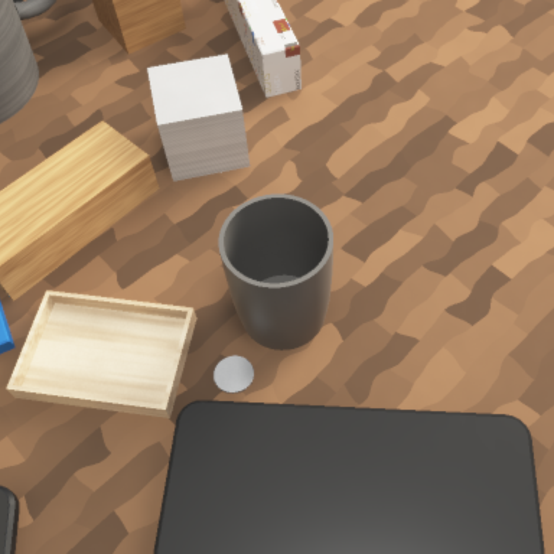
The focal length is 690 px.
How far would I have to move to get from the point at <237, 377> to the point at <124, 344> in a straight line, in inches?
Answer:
2
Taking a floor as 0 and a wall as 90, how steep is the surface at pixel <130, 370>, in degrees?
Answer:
0
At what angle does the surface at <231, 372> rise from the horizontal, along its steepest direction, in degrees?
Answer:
0
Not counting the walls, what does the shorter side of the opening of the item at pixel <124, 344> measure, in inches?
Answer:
2
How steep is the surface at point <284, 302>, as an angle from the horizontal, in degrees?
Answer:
89
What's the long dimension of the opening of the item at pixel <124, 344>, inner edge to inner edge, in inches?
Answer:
3
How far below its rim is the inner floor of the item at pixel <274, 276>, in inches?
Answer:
2
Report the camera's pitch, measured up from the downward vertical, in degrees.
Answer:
33
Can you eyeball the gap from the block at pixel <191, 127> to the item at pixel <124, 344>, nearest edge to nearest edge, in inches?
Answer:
3
